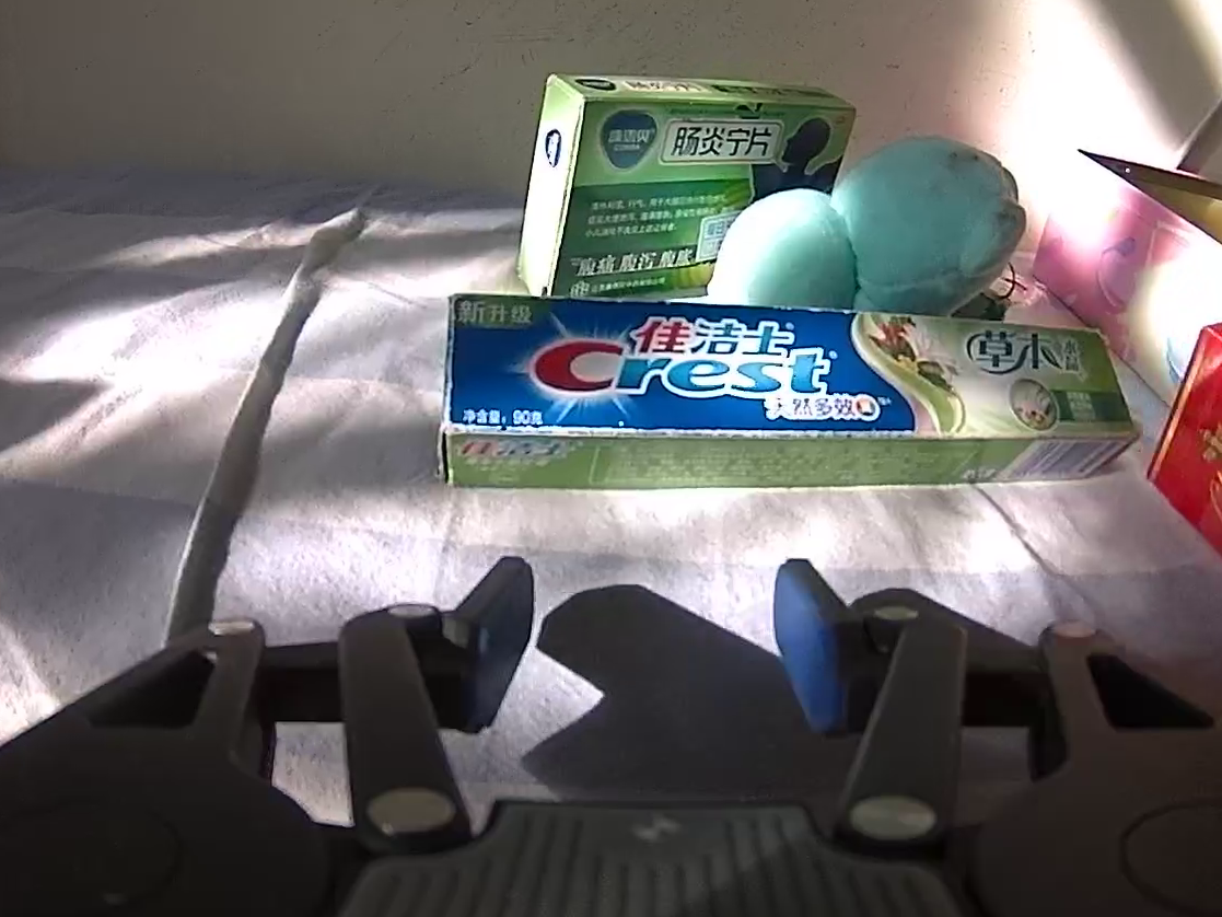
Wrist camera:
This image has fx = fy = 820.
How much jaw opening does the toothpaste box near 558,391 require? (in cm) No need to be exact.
The real width of the toothpaste box near 558,391 is roughly 5 cm.
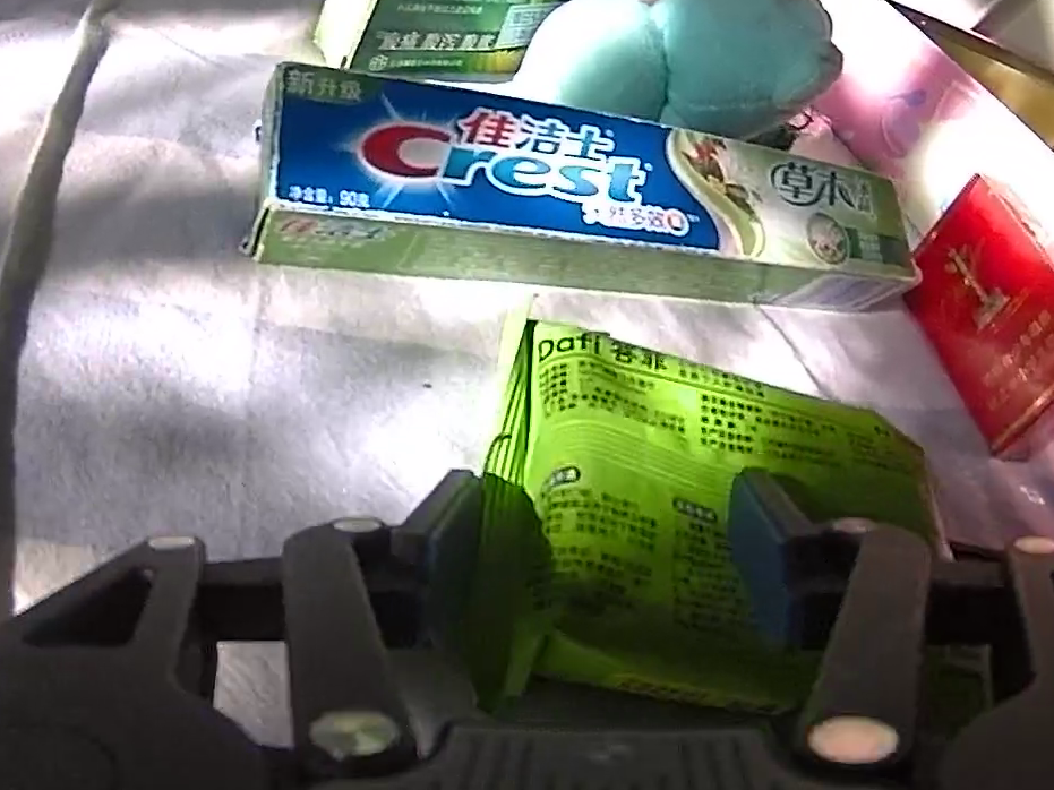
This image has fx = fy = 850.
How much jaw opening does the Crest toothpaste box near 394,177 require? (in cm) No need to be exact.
The real width of the Crest toothpaste box near 394,177 is roughly 5 cm.
